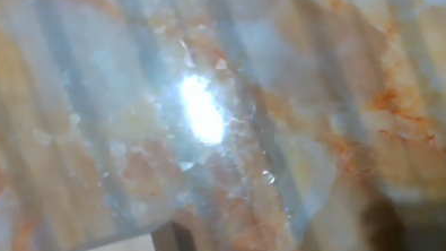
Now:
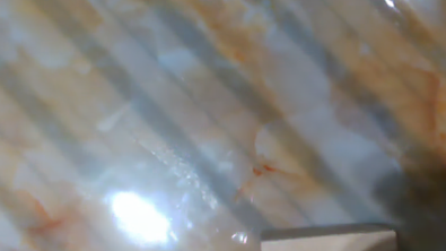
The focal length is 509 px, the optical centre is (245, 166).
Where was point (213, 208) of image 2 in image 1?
out of view
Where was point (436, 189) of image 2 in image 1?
out of view
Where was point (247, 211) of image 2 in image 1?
out of view
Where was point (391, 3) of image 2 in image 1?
out of view
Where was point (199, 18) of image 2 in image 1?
out of view
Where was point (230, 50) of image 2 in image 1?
out of view
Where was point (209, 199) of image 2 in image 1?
out of view
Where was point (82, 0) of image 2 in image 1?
out of view
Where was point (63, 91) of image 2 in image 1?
out of view
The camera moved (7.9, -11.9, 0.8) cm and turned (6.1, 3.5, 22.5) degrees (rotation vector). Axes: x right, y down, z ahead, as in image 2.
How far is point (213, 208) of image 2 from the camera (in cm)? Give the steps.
Same point in image 1: out of view, so can't triangulate
Depth ≈ 27.8 cm
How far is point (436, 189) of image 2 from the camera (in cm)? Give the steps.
Same point in image 1: out of view, so can't triangulate
Depth ≈ 27.7 cm
